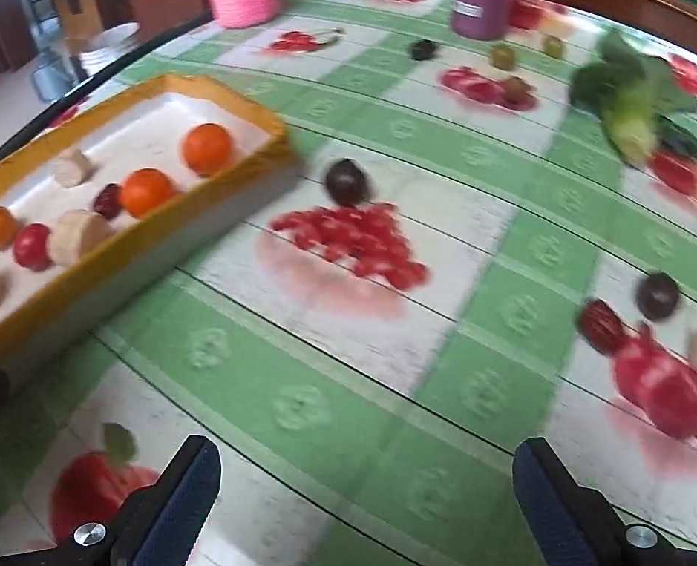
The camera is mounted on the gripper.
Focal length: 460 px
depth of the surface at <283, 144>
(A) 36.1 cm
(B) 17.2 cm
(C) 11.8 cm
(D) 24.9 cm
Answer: D
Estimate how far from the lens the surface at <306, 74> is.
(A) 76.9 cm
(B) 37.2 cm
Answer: B
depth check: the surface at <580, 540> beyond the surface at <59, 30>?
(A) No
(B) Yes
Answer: A
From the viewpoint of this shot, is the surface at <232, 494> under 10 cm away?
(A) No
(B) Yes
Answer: A
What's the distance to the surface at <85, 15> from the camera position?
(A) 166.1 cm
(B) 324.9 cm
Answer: A
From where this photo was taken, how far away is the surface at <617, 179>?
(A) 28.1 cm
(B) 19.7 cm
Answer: A
